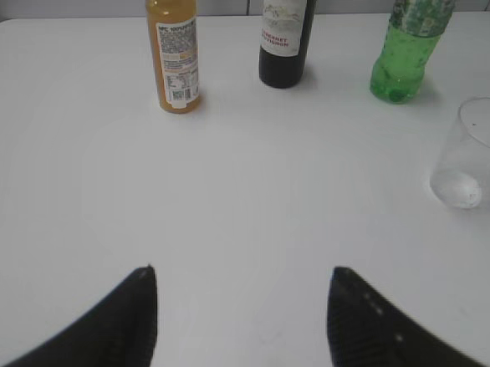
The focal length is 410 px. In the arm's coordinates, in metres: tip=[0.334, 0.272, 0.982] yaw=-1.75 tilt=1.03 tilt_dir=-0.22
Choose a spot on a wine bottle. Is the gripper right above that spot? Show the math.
Wine bottle: at (287, 18)
Spot straight below the gripper: below the image
Offset right in the image: about 0.063 m
Offset up in the image: about 0.388 m
Image right, in the arm's axes = (cos(yaw), sin(yaw)) = (cos(-1.75), sin(-1.75)) = (-0.178, -0.984)
Image up, in the arm's axes = (-sin(yaw), cos(yaw)) = (0.984, -0.178)
Move = offset right * image right + offset up * image up = 0.063 * (-0.178, -0.984) + 0.388 * (0.984, -0.178) = (0.371, -0.131) m
New position = tip + move = (0.334, 0.272) + (0.371, -0.131) = (0.705, 0.141) m
Length of the move = sqrt(0.371^2 + (-0.131)^2) = 0.393 m
Lined up (within 0.02 m)? 0.393 >= 0.02, so no
